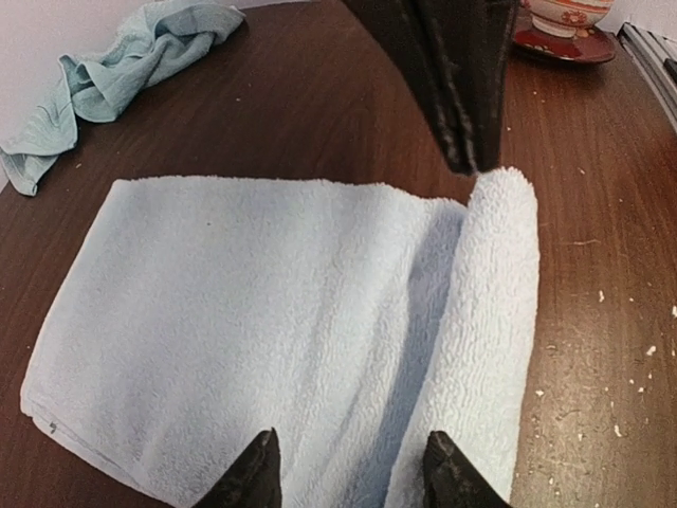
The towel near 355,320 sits 0.063 metres from the gripper's fingertips.
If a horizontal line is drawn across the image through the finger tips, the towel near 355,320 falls above it.
